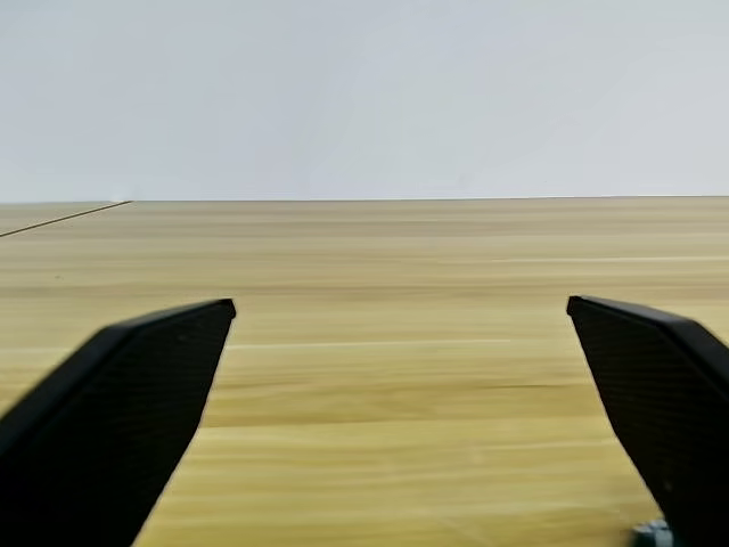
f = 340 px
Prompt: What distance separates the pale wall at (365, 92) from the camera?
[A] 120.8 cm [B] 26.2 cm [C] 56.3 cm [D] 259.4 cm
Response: [C]

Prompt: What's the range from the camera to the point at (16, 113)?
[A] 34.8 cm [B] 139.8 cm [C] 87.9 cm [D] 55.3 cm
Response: [D]

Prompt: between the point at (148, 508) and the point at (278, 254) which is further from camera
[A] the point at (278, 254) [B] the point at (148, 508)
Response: [A]

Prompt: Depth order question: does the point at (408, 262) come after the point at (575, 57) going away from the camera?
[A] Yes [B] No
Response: [B]

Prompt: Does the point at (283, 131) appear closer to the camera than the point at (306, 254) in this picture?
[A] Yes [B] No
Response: [B]

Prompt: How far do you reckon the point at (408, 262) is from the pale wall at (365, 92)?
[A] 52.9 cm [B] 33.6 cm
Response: [B]

